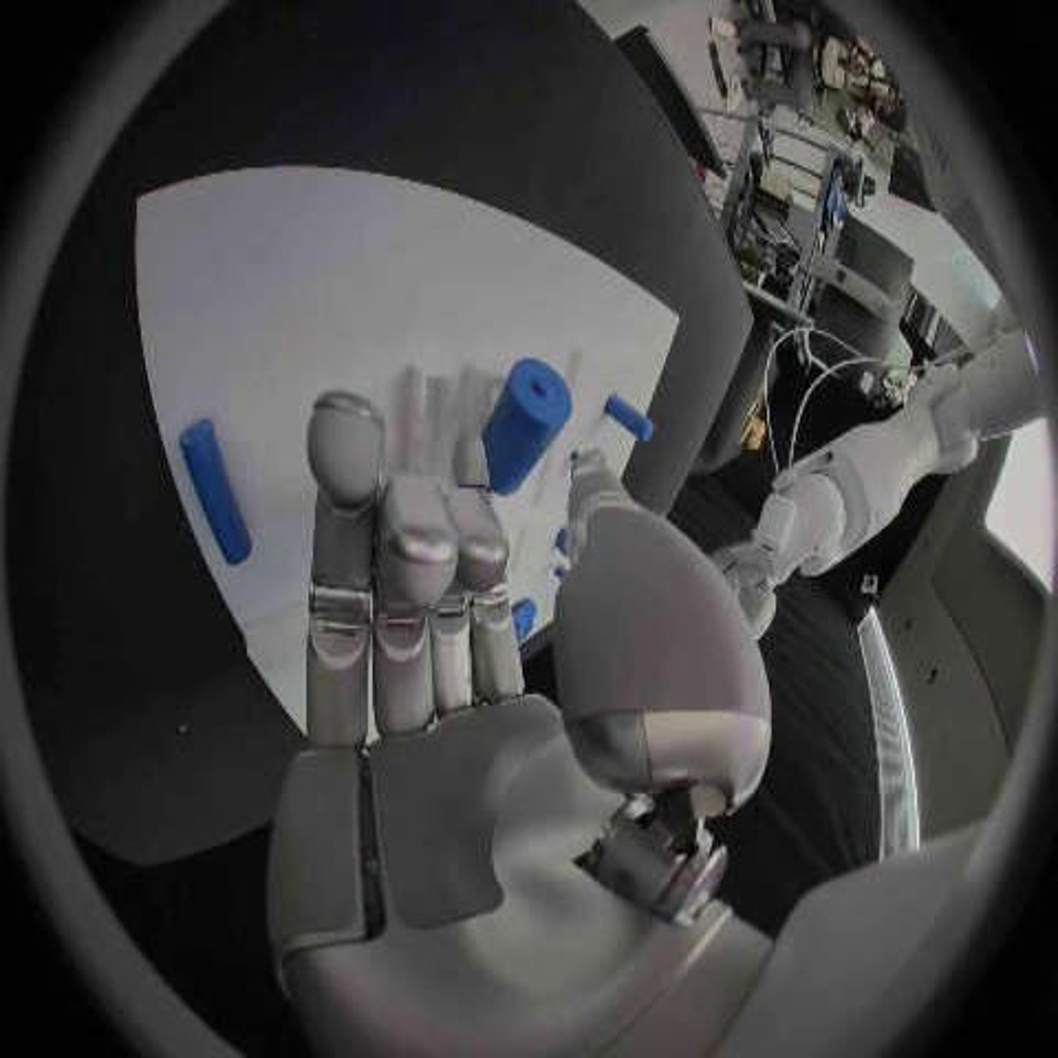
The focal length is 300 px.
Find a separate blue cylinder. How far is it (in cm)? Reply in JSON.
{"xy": [534, 406], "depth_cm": 12.7}
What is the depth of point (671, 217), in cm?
17.1
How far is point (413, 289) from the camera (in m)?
0.10
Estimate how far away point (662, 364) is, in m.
0.28
